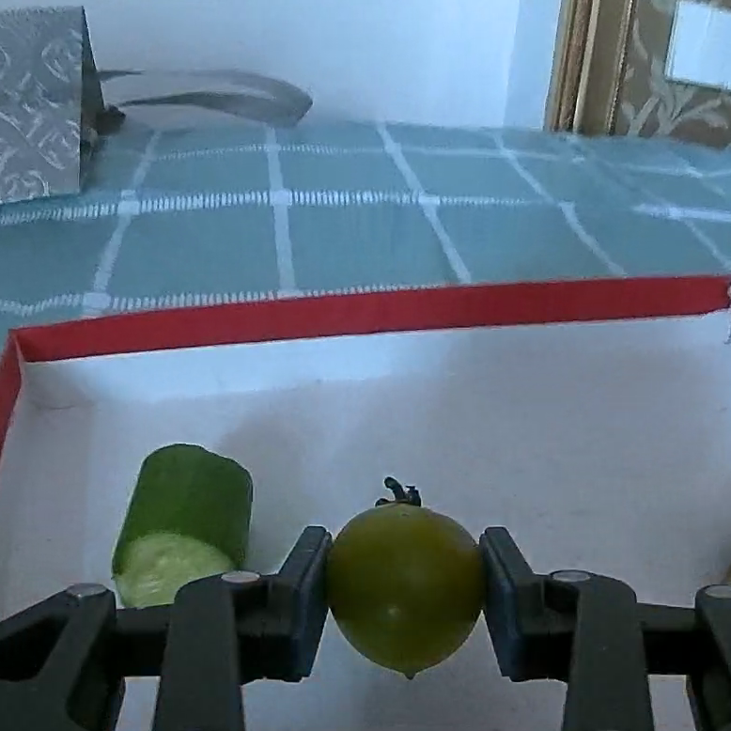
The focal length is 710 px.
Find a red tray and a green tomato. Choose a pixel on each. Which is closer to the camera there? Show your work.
Red tray: pixel (374, 311), depth ≈ 25.9 cm
Green tomato: pixel (404, 590), depth ≈ 12.5 cm
Comparison: 12.5 < 25.9
Closer to the camera: green tomato
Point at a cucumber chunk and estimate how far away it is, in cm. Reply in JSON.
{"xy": [181, 535], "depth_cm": 15.6}
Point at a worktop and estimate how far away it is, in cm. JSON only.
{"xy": [505, 192], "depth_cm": 45.2}
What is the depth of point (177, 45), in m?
0.616
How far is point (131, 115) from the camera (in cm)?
48.8
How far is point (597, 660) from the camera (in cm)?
7.9
